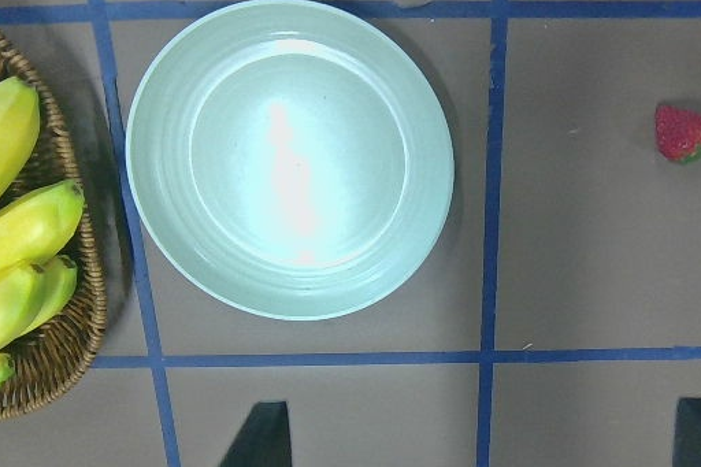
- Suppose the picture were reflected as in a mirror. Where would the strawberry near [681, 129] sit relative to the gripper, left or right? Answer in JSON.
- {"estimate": "left"}
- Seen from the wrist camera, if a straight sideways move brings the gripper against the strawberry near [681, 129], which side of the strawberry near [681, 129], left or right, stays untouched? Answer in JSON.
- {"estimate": "right"}
